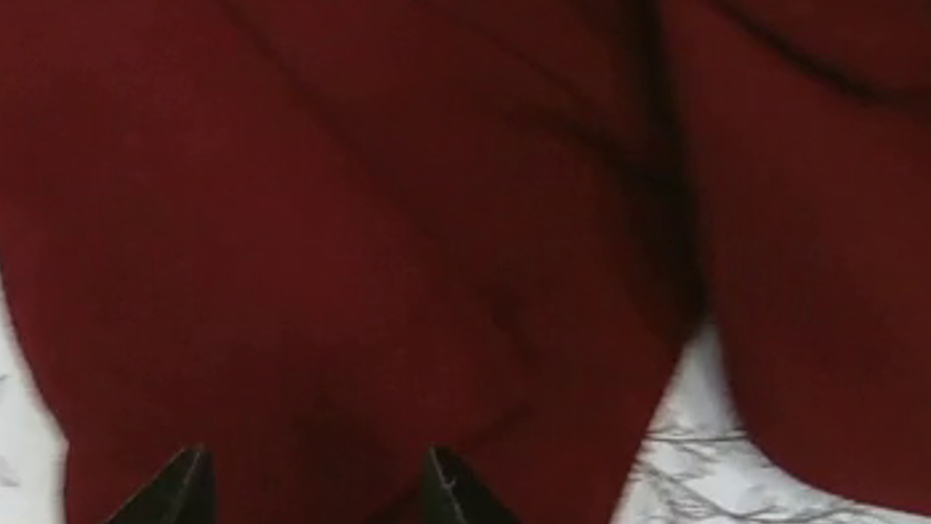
- Report the depth value at the maroon cloth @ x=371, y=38. Measure in m. Answer in JSON.
- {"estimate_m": 0.173}
- teleop check: sideways distance from claw to the maroon cloth (m)? Answer in JSON. Count right as positive.
- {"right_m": 0.009}
